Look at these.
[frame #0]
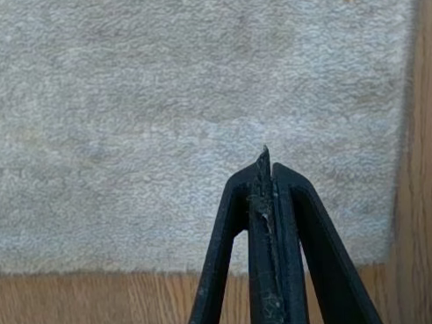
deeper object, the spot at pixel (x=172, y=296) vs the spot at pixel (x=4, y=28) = The spot at pixel (x=172, y=296).
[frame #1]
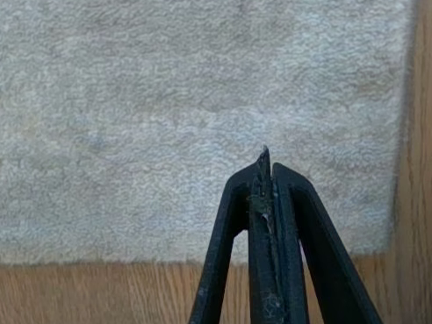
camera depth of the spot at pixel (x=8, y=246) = 49.9 cm.
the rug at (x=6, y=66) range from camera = 45.1 cm.
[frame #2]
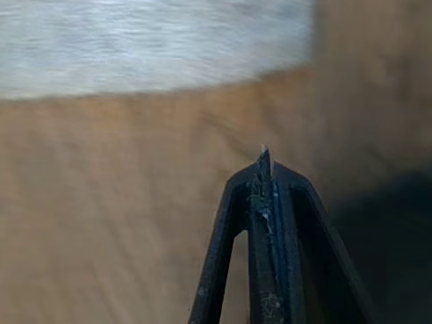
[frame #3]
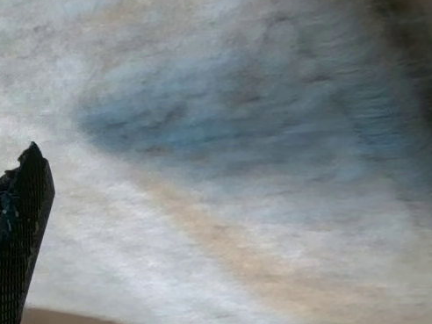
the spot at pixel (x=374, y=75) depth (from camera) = 11.2 cm.
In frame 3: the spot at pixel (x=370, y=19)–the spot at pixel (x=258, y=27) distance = 2.0 cm.
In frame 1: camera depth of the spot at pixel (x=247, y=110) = 45.2 cm.
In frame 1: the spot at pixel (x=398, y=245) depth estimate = 49.9 cm.
